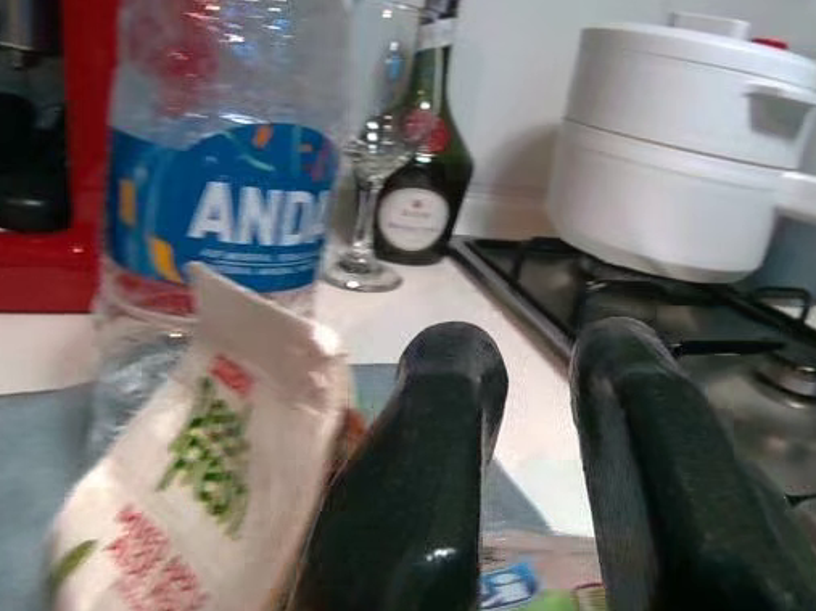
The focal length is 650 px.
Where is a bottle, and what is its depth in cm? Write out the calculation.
Position in the image: (227, 90)
Edges: (109, 170), (331, 185)
Span in the image = √((331 - 109)² + (185 - 170)²) = 223 px
Real span ≈ 5.8 cm
Depth = focal length × real span / span in the image = 650 × 5.8 / 223 = 16.9 cm
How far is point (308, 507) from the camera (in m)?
0.128
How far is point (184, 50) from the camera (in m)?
0.165
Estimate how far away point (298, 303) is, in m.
0.192
